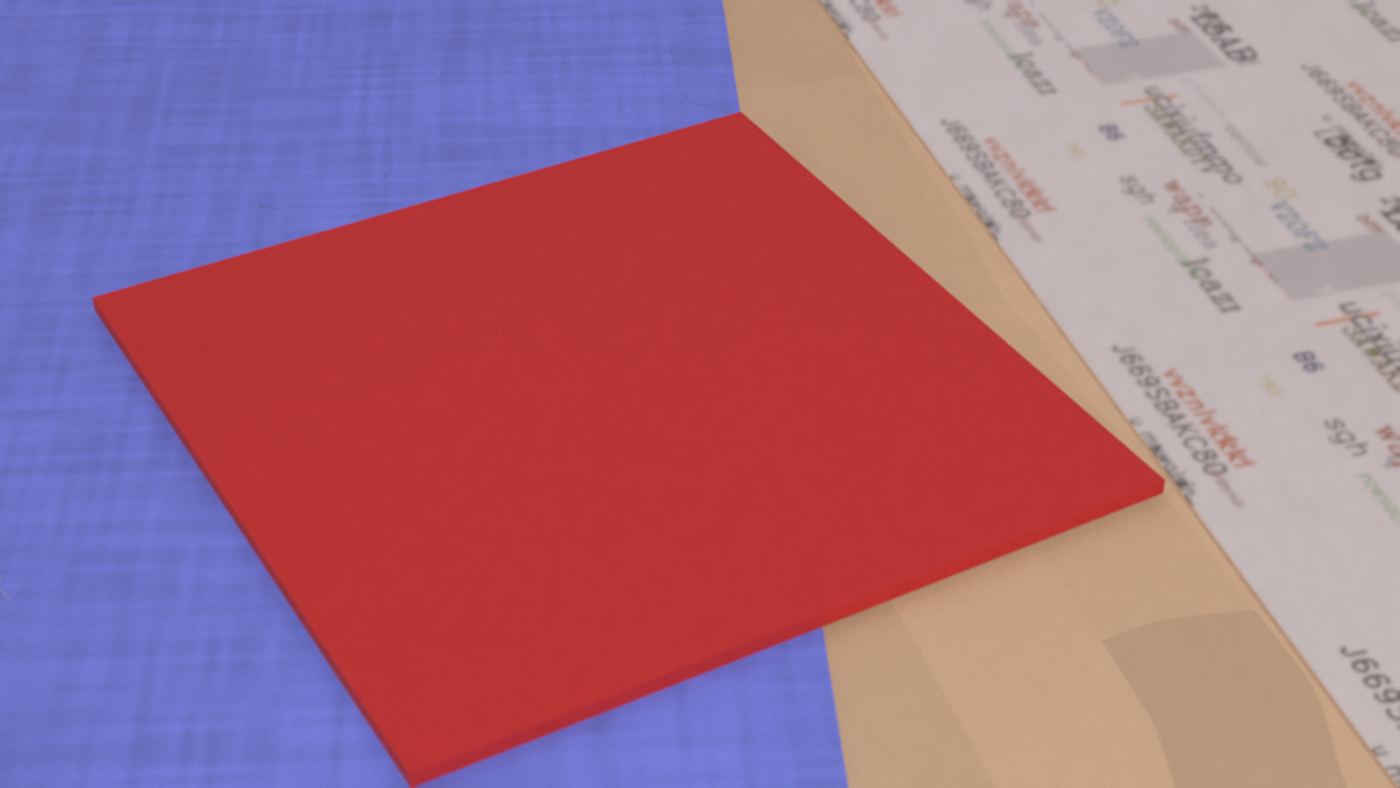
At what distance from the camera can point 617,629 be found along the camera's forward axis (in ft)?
0.922

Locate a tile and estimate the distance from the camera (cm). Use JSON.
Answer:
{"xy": [602, 432], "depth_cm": 31.0}

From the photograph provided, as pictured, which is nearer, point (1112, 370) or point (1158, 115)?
point (1112, 370)

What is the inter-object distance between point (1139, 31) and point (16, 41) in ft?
5.229

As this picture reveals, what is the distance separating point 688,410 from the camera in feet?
1.031

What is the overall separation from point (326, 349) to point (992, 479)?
0.089 meters

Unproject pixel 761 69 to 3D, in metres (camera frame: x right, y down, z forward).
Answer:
(0.010, -0.052, 0.391)

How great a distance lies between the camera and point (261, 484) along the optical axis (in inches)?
11.86

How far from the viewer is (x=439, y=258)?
34.2 centimetres

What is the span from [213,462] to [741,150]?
10.1cm

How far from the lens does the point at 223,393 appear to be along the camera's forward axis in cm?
31.6

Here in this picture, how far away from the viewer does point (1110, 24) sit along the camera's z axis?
6.281ft

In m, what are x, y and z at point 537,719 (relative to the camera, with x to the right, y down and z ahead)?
(-0.018, 0.036, 0.269)

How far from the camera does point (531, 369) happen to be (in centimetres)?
32.1

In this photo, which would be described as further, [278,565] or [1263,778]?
[278,565]

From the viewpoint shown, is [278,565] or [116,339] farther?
[116,339]

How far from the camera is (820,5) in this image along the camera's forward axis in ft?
1.342
